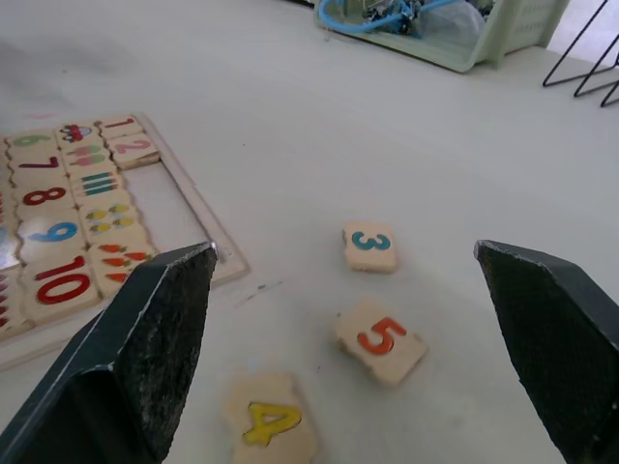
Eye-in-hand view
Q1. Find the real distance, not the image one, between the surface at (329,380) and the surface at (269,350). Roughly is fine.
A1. 3 cm.

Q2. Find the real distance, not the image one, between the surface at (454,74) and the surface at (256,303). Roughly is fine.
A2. 39 cm.

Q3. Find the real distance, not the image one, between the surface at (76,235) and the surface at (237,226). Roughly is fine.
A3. 8 cm.

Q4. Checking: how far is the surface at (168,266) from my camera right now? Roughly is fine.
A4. 8 cm.

